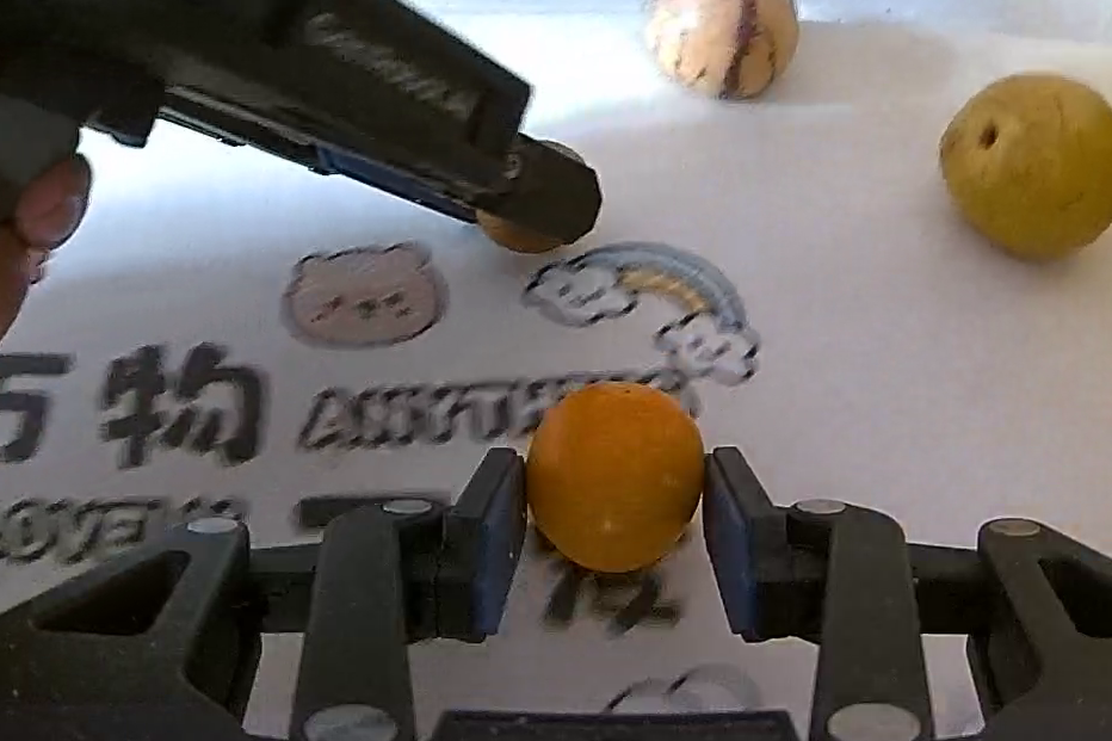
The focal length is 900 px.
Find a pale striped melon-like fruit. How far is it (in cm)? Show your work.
Location: (723, 24)
Opposite edges: (646, 28), (798, 28)
Size in the image = 798 - 646 = 152 px
Actual size ≈ 4.8 cm
Distance from the camera = focal length * actual size / size in the image = 900 * 4.8 / 152 = 28.4 cm
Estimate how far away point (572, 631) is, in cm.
15.9
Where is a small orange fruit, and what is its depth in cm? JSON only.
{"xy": [616, 476], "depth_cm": 12.8}
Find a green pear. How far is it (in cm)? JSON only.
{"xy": [1039, 166], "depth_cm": 21.8}
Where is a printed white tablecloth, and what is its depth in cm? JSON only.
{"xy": [903, 389], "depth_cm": 20.9}
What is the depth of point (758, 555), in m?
0.10
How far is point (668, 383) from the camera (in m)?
0.20
